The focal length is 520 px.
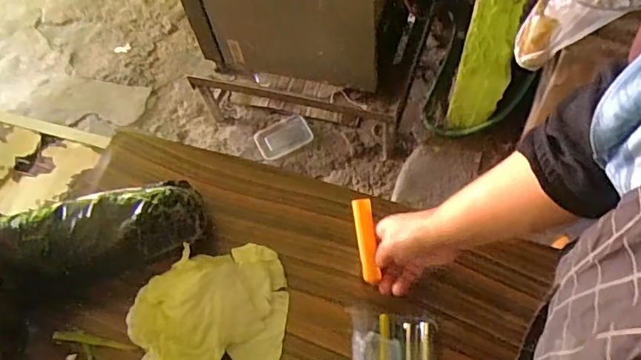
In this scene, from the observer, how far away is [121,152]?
0.72 m

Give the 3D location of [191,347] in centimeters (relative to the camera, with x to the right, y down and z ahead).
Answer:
(-13.8, 18.0, 56.0)

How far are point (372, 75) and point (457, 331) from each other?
1.02 meters

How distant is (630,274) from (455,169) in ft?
4.01

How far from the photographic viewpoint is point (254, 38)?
1.47 m

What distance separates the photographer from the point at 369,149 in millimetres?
1673

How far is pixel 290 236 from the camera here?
2.161ft

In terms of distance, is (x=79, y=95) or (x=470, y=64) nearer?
(x=470, y=64)

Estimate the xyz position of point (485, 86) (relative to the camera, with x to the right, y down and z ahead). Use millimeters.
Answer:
(402, -229, 1278)

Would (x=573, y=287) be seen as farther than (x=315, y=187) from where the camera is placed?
No

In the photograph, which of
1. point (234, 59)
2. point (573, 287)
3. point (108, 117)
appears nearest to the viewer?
point (573, 287)

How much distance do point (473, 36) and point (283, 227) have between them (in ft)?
2.36

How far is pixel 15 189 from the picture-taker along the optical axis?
2.344 ft

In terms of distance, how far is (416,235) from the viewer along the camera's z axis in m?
0.52

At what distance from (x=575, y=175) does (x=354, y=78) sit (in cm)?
118.6

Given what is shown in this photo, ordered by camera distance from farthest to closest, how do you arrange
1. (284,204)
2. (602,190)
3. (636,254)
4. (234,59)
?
(234,59), (284,204), (602,190), (636,254)

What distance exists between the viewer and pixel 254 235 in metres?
0.66

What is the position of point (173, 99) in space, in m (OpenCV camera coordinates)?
(-0.515, -0.282, 1.834)

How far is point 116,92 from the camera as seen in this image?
1826 millimetres

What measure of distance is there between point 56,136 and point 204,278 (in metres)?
0.36

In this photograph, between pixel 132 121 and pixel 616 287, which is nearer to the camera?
pixel 616 287

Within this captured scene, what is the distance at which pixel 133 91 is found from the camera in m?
1.83

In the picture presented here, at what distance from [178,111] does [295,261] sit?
4.294 ft
